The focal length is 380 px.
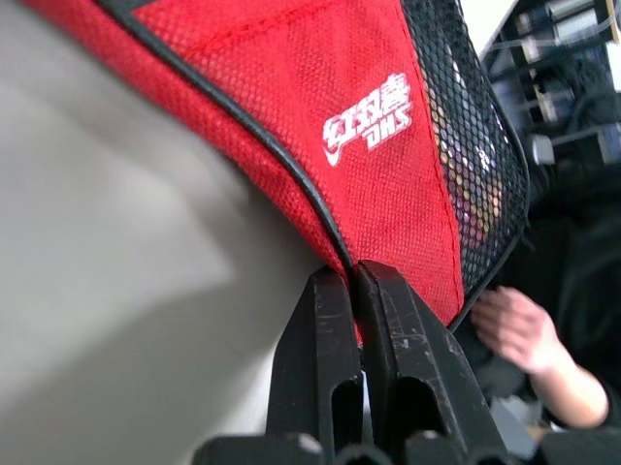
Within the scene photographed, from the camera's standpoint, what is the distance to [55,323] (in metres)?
0.07

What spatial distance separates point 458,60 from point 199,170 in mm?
118

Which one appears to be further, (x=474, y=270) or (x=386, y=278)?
(x=474, y=270)

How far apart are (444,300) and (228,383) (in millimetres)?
81

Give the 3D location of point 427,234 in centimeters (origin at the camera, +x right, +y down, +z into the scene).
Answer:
(3.8, 0.0, 12.5)

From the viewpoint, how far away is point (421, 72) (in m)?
0.13

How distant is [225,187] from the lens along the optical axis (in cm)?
9.4

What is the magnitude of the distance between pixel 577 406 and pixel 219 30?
0.69m

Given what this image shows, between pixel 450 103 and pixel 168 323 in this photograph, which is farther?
pixel 450 103

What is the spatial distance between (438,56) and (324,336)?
4.73 inches

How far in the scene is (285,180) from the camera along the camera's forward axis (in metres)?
0.08

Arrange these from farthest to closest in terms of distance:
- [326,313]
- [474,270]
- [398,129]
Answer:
[474,270]
[398,129]
[326,313]

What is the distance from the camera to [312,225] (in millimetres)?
84

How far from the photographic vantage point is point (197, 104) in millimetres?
69

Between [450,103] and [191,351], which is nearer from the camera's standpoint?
[191,351]

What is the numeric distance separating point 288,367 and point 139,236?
0.04 meters

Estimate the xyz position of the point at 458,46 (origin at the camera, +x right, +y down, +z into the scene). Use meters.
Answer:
(0.058, -0.075, 0.150)

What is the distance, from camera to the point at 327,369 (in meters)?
0.06

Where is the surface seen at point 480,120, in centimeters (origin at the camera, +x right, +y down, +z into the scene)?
(7.0, -4.7, 15.7)

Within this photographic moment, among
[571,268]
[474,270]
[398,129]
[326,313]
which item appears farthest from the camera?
[571,268]

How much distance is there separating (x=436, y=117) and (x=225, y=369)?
0.11 metres

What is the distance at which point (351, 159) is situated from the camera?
104 millimetres

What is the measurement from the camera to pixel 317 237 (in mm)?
85
